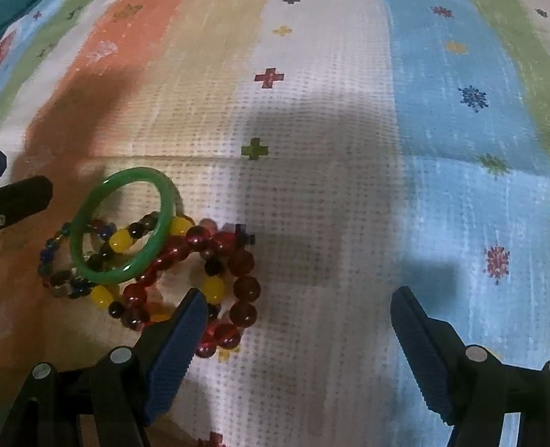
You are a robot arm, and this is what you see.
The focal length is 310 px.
1. What is the depth value of point (x=304, y=199)?
15.9 centimetres.
2. What is the depth value of point (x=386, y=321)?
13.5 centimetres.
3. What is the depth value of point (x=191, y=400)?
13.6 centimetres.
